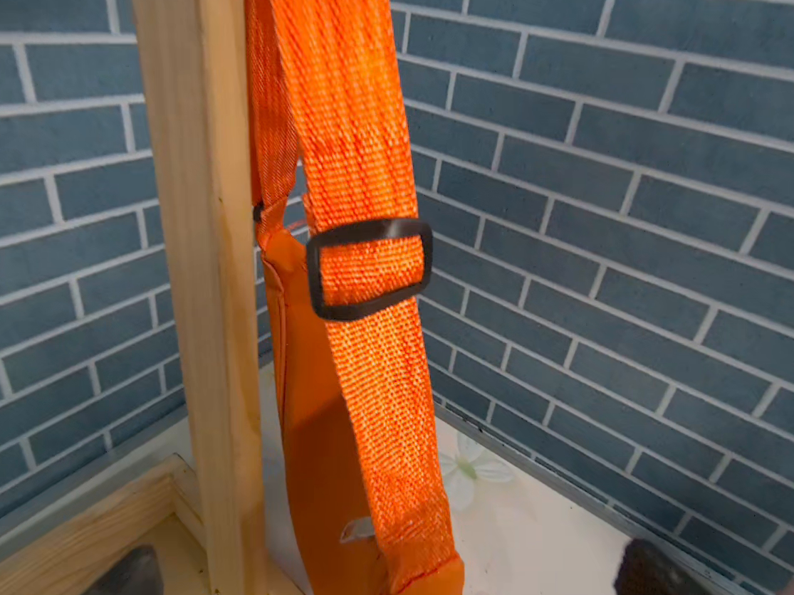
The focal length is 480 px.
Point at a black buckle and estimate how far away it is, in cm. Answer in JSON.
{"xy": [374, 230], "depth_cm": 10.8}
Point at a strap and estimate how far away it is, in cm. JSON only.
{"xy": [322, 43], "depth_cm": 10.0}
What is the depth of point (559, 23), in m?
0.406
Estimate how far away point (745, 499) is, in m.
0.450
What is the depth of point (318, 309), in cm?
11.1
